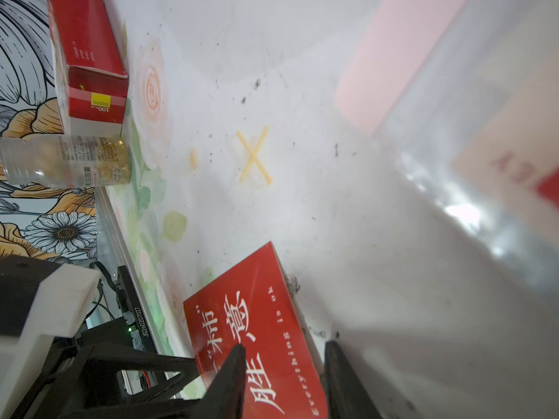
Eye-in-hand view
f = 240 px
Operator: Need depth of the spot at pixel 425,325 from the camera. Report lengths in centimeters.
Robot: 6.8 cm
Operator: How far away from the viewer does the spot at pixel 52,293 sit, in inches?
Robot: 5.0 in
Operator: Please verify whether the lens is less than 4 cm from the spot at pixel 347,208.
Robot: no
